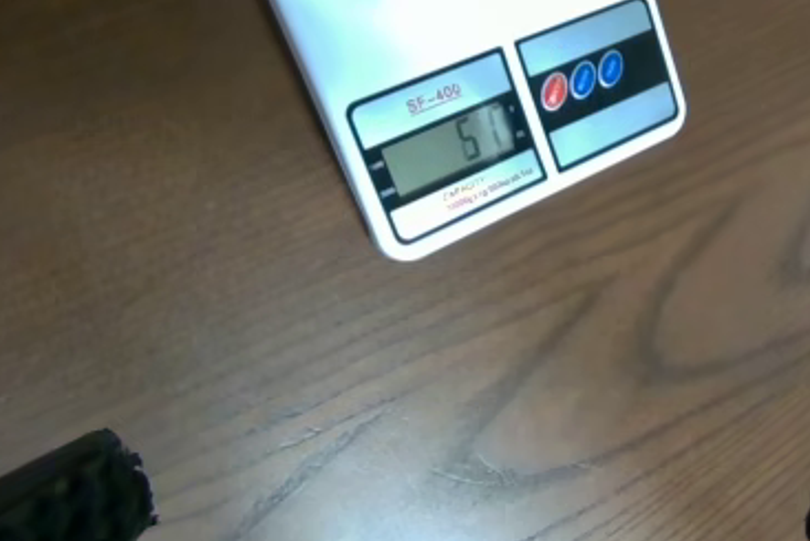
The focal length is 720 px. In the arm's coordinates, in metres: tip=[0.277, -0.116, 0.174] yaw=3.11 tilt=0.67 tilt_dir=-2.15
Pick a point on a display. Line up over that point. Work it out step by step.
Display: pixel (466, 142)
Going straight down, the gripper lands at: (294, 367)
Offset right in the picture: about 0.058 m
Offset up in the picture: about 0.086 m
Picture right, in the arm's axes = (cos(yaw), sin(yaw)) = (cos(3.11), sin(3.11)) = (-1.000, 0.032)
Picture up, in the arm's axes = (-sin(yaw), cos(yaw)) = (-0.032, -1.000)
Move = offset right * picture right + offset up * picture up = 0.058 * (-1.000, 0.032) + 0.086 * (-0.032, -1.000) = (-0.061, -0.084) m
Target = tip + move = (0.277, -0.116) + (-0.061, -0.084) = (0.216, -0.200) m
Distance to move = sqrt((-0.061)^2 + (-0.084)^2) = 0.104 m
Already lined up (within 0.02 m)? 0.104 >= 0.02, so no
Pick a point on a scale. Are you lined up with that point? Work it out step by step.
Scale: pixel (466, 9)
Going straight down, the gripper lands at: (294, 367)
Offset right in the picture: about 0.055 m
Offset up in the picture: about 0.135 m
Picture right, in the arm's axes = (cos(yaw), sin(yaw)) = (cos(3.11), sin(3.11)) = (-1.000, 0.032)
Picture up, in the arm's axes = (-sin(yaw), cos(yaw)) = (-0.032, -1.000)
Move = offset right * picture right + offset up * picture up = 0.055 * (-1.000, 0.032) + 0.135 * (-0.032, -1.000) = (-0.059, -0.133) m
Target = tip + move = (0.277, -0.116) + (-0.059, -0.133) = (0.218, -0.249) m
Distance to move = sqrt((-0.059)^2 + (-0.133)^2) = 0.145 m
Lined up (within 0.02 m)? 0.145 >= 0.02, so no
